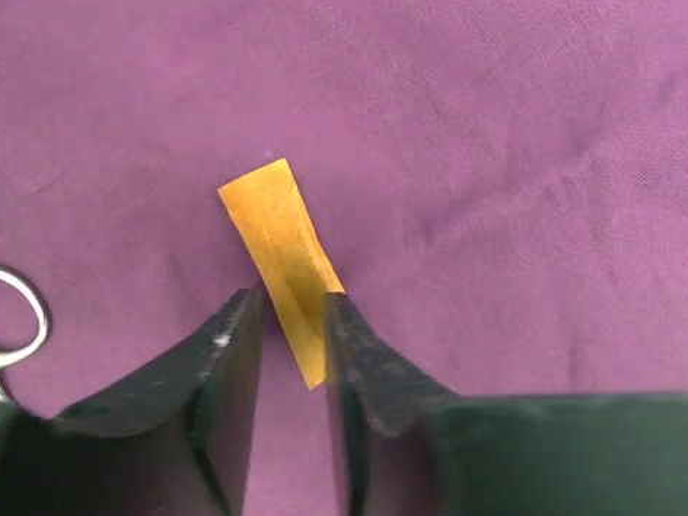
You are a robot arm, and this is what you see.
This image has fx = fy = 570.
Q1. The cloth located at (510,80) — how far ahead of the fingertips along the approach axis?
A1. 0.040 m

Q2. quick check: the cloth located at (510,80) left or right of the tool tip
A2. right

